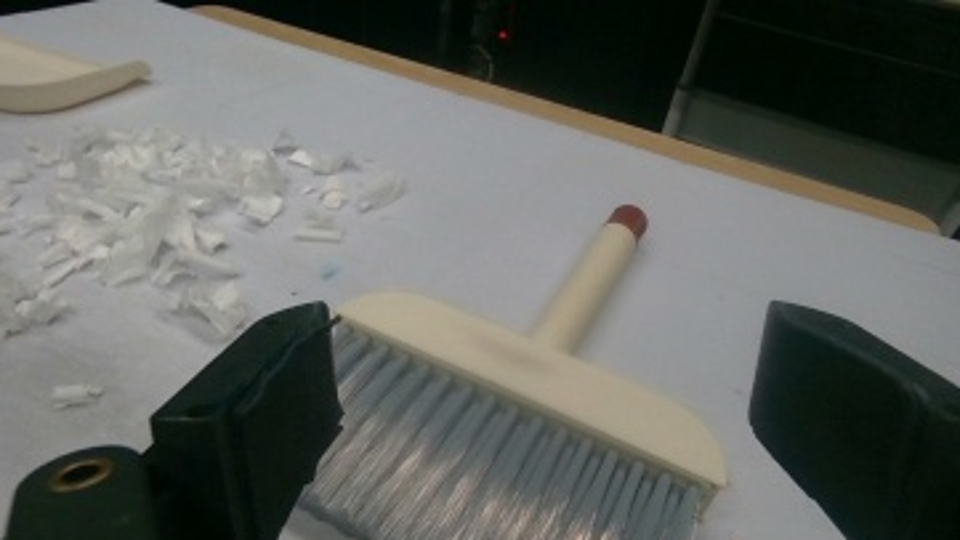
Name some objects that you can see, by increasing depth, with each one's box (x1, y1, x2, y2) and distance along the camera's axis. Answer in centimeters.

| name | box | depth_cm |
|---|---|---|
| white paper scrap | [51, 383, 104, 410] | 21.4 |
| white paper scrap | [16, 290, 69, 325] | 23.9 |
| white paper scrap | [178, 282, 250, 340] | 26.0 |
| white paper scrap | [176, 250, 242, 277] | 28.2 |
| white paper scrap | [194, 223, 226, 253] | 29.9 |
| white paper scrap | [295, 226, 343, 242] | 31.3 |
| white paper scrap | [239, 194, 285, 226] | 32.5 |
| white paper scrap | [24, 141, 64, 168] | 34.0 |
| white paper scrap | [356, 173, 407, 213] | 35.4 |
| white paper scrap | [308, 154, 354, 176] | 37.4 |

